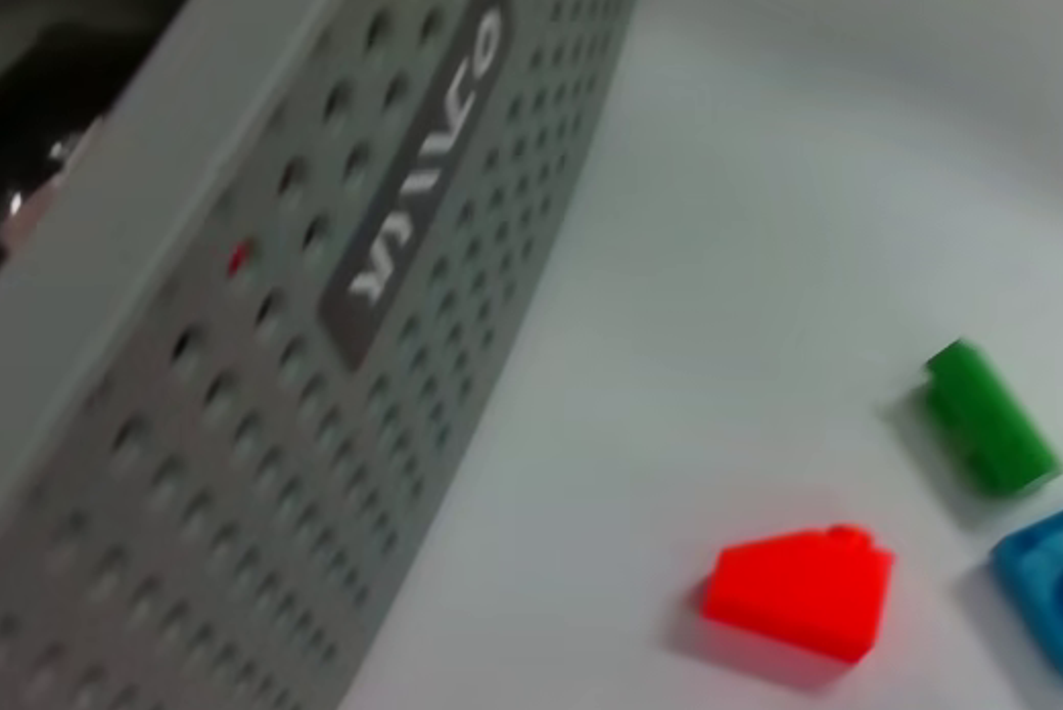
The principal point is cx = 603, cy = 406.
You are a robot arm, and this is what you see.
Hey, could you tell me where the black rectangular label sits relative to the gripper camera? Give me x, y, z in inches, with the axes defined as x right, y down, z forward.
(-1.2, -0.6, 6.0)

